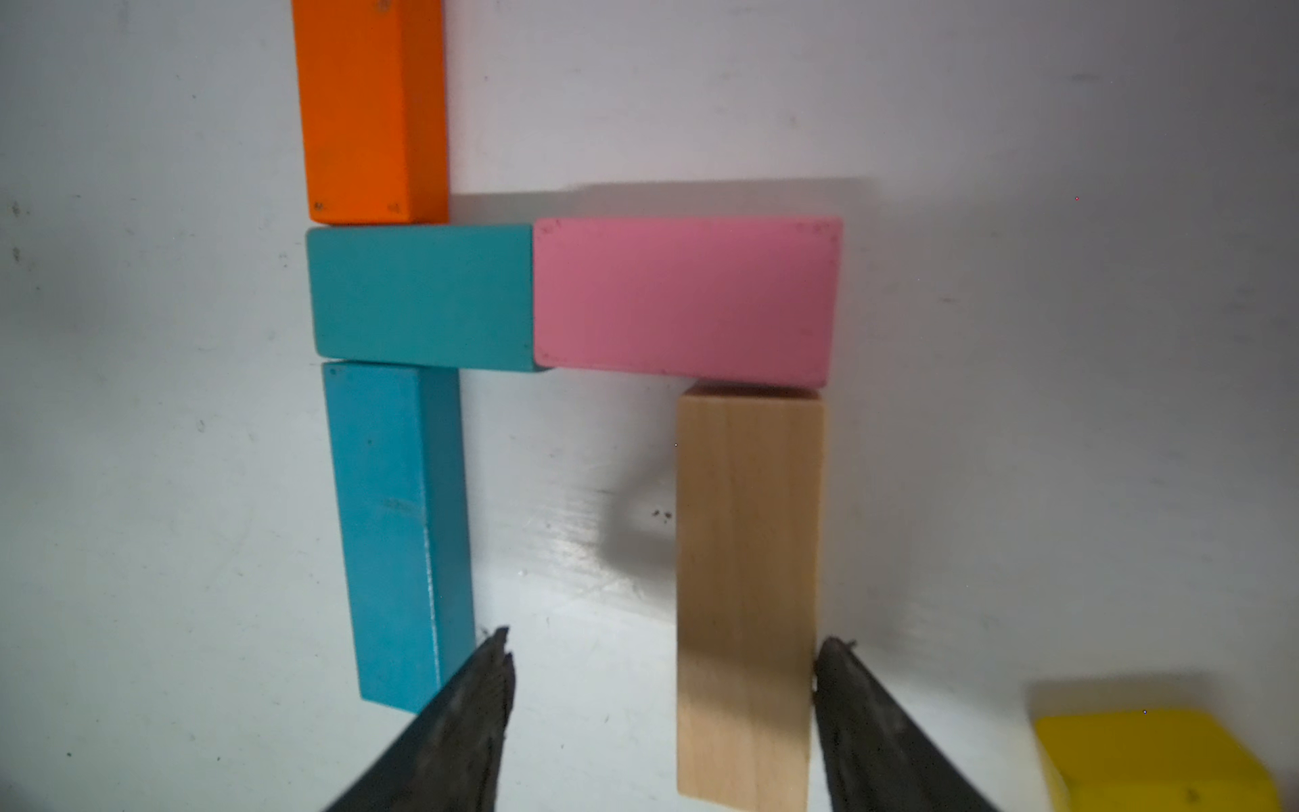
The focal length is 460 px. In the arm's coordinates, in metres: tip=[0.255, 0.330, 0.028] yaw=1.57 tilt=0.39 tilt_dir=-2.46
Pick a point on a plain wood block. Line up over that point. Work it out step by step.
Plain wood block: at (748, 561)
Where the gripper would land: (677, 655)
Gap right in the image ≈ 0.015 m
Gap up in the image ≈ 0.022 m
Image right, in the arm's axes = (cos(yaw), sin(yaw)) = (cos(1.57), sin(1.57)) = (0.001, 1.000)
Image up, in the arm's axes = (-sin(yaw), cos(yaw)) = (-1.000, 0.001)
Move = gap right · image right + gap up · image up = 0.015 · (0.001, 1.000) + 0.022 · (-1.000, 0.001) = (-0.022, 0.015) m
New position = tip + move = (0.255, 0.330) + (-0.022, 0.015) = (0.233, 0.345) m
Distance to move = √((-0.022)² + 0.015²) = 0.027 m
Already lined up (within 0.02 m)? 0.027 ≥ 0.02, so no
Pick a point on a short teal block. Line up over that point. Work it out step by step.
Short teal block: at (423, 295)
Where the gripper would land: (677, 655)
Gap right in the image ≈ -0.058 m
Gap up in the image ≈ 0.071 m
Image right, in the arm's axes = (cos(yaw), sin(yaw)) = (cos(1.57), sin(1.57)) = (0.001, 1.000)
Image up, in the arm's axes = (-sin(yaw), cos(yaw)) = (-1.000, 0.001)
Move = gap right · image right + gap up · image up = -0.058 · (0.001, 1.000) + 0.071 · (-1.000, 0.001) = (-0.071, -0.058) m
New position = tip + move = (0.255, 0.330) + (-0.071, -0.058) = (0.184, 0.272) m
Distance to move = √((-0.071)² + (-0.058)²) = 0.092 m
Already lined up (within 0.02 m)? 0.092 ≥ 0.02, so no
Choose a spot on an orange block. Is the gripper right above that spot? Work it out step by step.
Orange block: at (373, 105)
Where the gripper would land: (677, 655)
Gap right in the image ≈ -0.068 m
Gap up in the image ≈ 0.108 m
Image right, in the arm's axes = (cos(yaw), sin(yaw)) = (cos(1.57), sin(1.57)) = (0.001, 1.000)
Image up, in the arm's axes = (-sin(yaw), cos(yaw)) = (-1.000, 0.001)
Move = gap right · image right + gap up · image up = -0.068 · (0.001, 1.000) + 0.108 · (-1.000, 0.001) = (-0.108, -0.068) m
New position = tip + move = (0.255, 0.330) + (-0.108, -0.068) = (0.147, 0.262) m
Distance to move = √((-0.108)² + (-0.068)²) = 0.128 m
Lined up (within 0.02 m)? 0.128 ≥ 0.02, so no
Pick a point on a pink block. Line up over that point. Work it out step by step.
Pink block: at (687, 299)
Where the gripper would land: (677, 655)
Gap right in the image ≈ 0.001 m
Gap up in the image ≈ 0.070 m
Image right, in the arm's axes = (cos(yaw), sin(yaw)) = (cos(1.57), sin(1.57)) = (0.001, 1.000)
Image up, in the arm's axes = (-sin(yaw), cos(yaw)) = (-1.000, 0.001)
Move = gap right · image right + gap up · image up = 0.001 · (0.001, 1.000) + 0.070 · (-1.000, 0.001) = (-0.070, 0.001) m
New position = tip + move = (0.255, 0.330) + (-0.070, 0.001) = (0.185, 0.331) m
Distance to move = √((-0.070)² + 0.001²) = 0.070 m
Already lined up (within 0.02 m)? 0.070 ≥ 0.02, so no
